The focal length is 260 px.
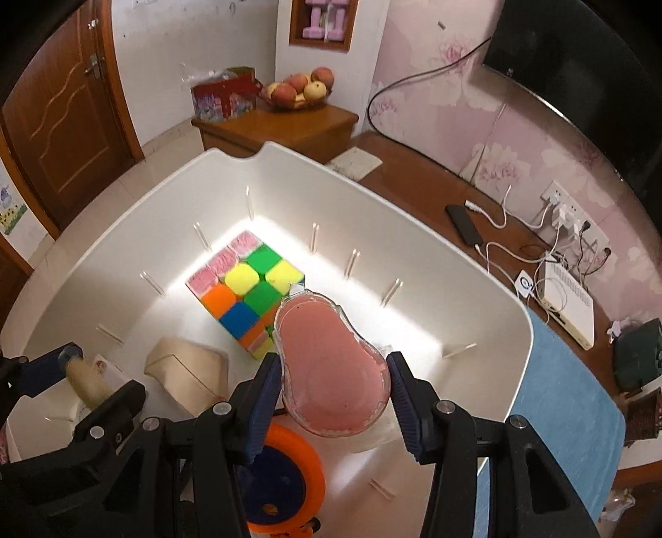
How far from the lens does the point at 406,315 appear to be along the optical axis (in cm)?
19.2

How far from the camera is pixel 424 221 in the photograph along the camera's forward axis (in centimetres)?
67.4

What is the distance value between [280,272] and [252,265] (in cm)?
1.8

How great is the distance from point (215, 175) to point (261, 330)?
122mm

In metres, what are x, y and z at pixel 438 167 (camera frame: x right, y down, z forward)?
(0.390, -0.470, 0.824)

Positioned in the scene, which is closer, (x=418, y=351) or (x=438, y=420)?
(x=438, y=420)

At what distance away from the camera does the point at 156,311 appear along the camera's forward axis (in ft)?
0.58

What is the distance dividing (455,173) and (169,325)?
1001 millimetres

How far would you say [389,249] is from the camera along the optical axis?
15.8cm

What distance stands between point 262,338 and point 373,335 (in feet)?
0.28

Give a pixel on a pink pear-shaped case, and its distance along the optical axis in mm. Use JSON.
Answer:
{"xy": [331, 364], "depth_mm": 102}

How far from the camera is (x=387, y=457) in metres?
0.15

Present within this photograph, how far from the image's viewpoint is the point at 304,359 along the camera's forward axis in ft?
0.34

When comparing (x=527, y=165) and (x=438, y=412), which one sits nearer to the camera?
(x=438, y=412)

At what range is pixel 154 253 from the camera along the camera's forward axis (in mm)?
153

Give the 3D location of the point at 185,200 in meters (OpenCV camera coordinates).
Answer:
(-0.108, -0.066, 0.152)

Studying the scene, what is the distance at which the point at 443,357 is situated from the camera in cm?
18.5

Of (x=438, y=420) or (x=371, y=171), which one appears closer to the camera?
(x=438, y=420)
